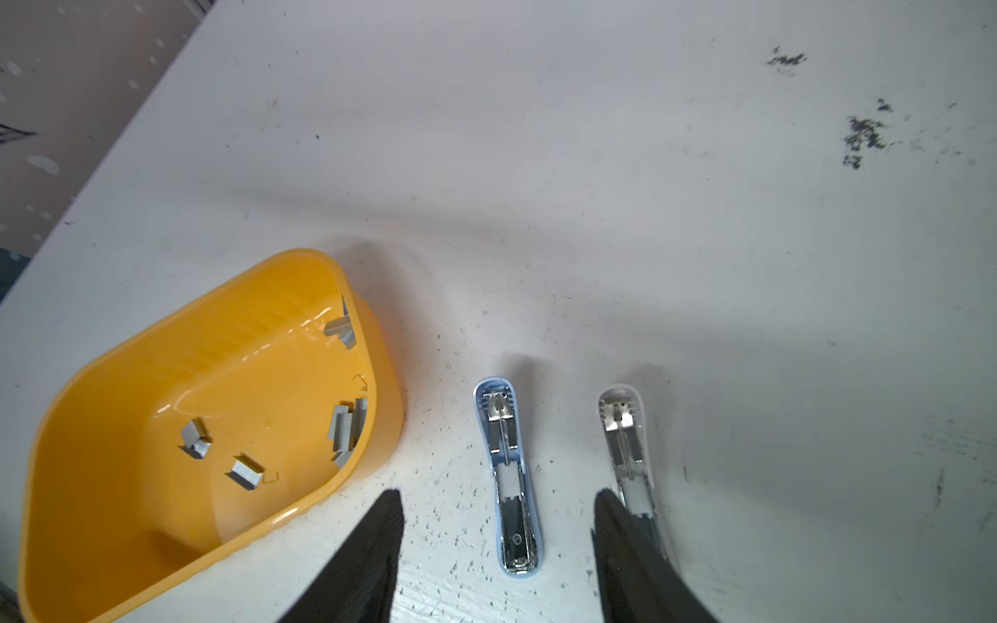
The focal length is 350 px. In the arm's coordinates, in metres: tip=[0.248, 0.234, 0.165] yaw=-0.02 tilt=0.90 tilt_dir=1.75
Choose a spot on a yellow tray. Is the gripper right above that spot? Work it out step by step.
Yellow tray: at (136, 513)
Where the gripper would land: (550, 484)
Gap right in the picture ≈ -0.313 m
Gap up in the picture ≈ -0.018 m
Picture right, in the arm's axes = (cos(yaw), sin(yaw)) = (cos(-0.02), sin(-0.02)) = (1.000, -0.020)
Picture up, in the arm's axes = (-sin(yaw), cos(yaw)) = (0.020, 1.000)
Move = gap right × picture right + gap up × picture up = -0.313 × (1.000, -0.020) + (-0.018) × (0.020, 1.000) = (-0.313, -0.012) m
Goal = tip + move = (0.248, 0.234) + (-0.313, -0.012) = (-0.065, 0.222) m
Length of the move = √((-0.313)² + (-0.012)²) = 0.313 m
Lined up (within 0.02 m)? 0.313 ≥ 0.02, so no
